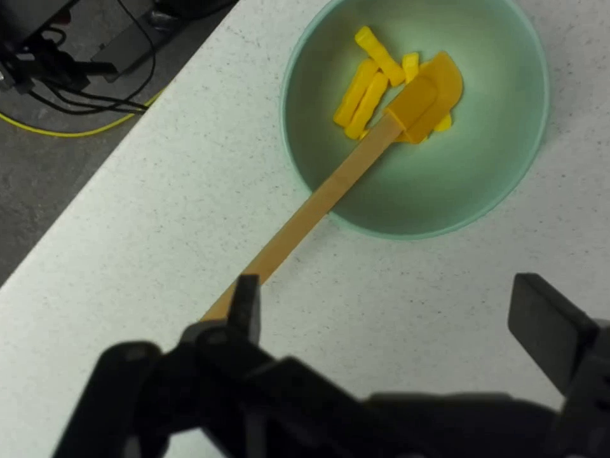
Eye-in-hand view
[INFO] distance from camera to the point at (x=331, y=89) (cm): 35.9
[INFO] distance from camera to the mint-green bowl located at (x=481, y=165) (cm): 34.7
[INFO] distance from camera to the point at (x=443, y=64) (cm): 35.1
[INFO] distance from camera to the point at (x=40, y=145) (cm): 132.3
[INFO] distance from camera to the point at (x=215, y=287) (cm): 43.1
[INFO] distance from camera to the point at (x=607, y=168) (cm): 39.3
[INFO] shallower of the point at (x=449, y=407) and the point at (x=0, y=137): point at (x=449, y=407)
